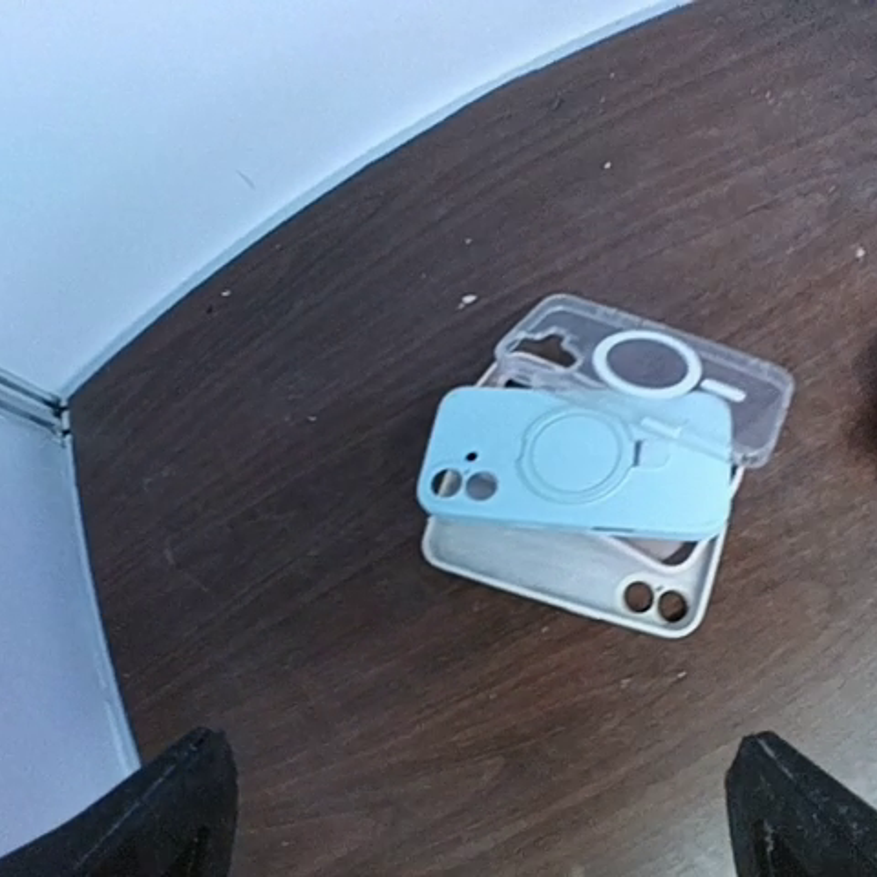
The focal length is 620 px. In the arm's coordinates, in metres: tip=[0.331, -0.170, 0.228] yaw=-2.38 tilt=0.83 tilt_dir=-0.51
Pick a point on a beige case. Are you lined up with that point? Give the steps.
Beige case: at (578, 576)
Where the gripper would land if it went straight down: (611, 708)
Gap right in the image ≈ -0.015 m
Gap up in the image ≈ 0.068 m
Image right, in the arm's axes = (cos(yaw), sin(yaw)) = (cos(-2.38), sin(-2.38)) = (-0.724, -0.690)
Image up, in the arm's axes = (-sin(yaw), cos(yaw)) = (0.690, -0.724)
Move = gap right × image right + gap up × image up = -0.015 × (-0.724, -0.690) + 0.068 × (0.690, -0.724) = (0.058, -0.039) m
New position = tip + move = (0.331, -0.170) + (0.058, -0.039) = (0.389, -0.209) m
Length of the move = √(0.058² + (-0.039)²) = 0.070 m
Lined up (within 0.02 m)? 0.070 ≥ 0.02, so no
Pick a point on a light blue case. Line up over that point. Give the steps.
Light blue case: at (578, 463)
Where the gripper would land if it went straight down: (611, 708)
Gap right in the image ≈ -0.008 m
Gap up in the image ≈ 0.117 m
Image right, in the arm's axes = (cos(yaw), sin(yaw)) = (cos(-2.38), sin(-2.38)) = (-0.724, -0.690)
Image up, in the arm's axes = (-sin(yaw), cos(yaw)) = (0.690, -0.724)
Move = gap right × image right + gap up × image up = -0.008 × (-0.724, -0.690) + 0.117 × (0.690, -0.724) = (0.087, -0.079) m
New position = tip + move = (0.331, -0.170) + (0.087, -0.079) = (0.418, -0.249) m
Length of the move = √(0.087² + (-0.079)²) = 0.118 m
Lined up before the move (within 0.02 m)? 0.118 ≥ 0.02, so no
